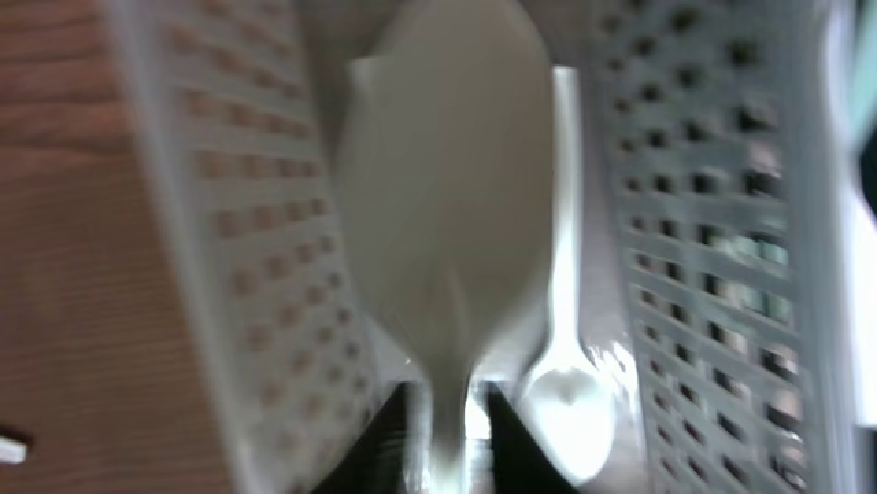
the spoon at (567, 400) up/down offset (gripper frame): down by 6cm
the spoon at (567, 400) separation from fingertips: 10cm
